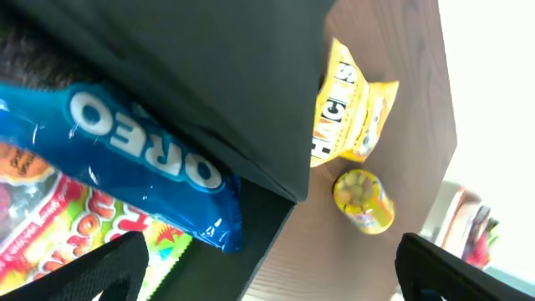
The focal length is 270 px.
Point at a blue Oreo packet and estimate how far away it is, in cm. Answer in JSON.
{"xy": [88, 130], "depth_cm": 10.6}
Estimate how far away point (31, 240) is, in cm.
12.4
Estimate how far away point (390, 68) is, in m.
0.37
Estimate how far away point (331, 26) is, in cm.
26.3
